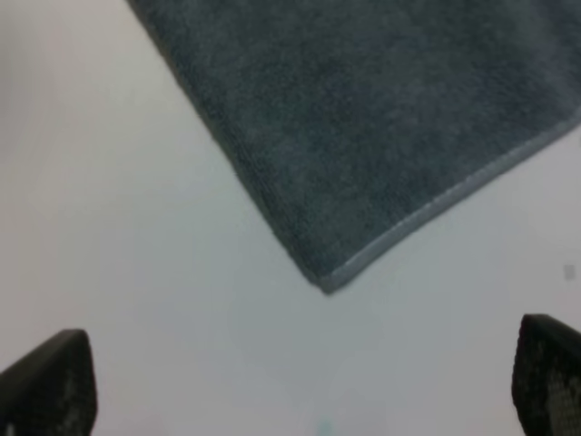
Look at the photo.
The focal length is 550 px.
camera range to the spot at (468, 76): 10 inches
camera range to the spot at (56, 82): 9 inches
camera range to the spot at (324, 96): 10 inches
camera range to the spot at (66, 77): 9 inches
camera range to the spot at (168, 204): 10 inches
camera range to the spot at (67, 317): 9 inches
